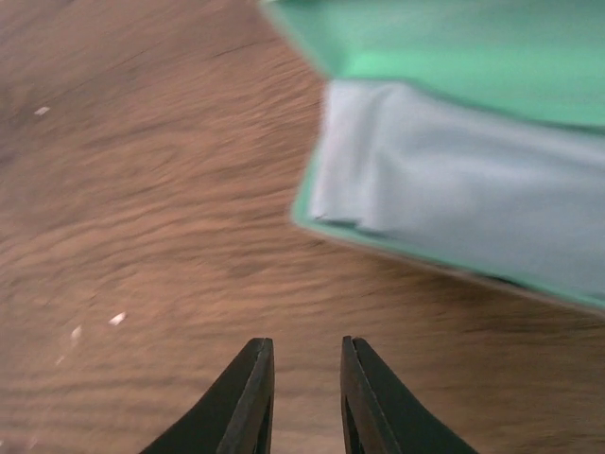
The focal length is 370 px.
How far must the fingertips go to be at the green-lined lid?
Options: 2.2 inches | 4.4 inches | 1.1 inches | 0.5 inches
4.4 inches
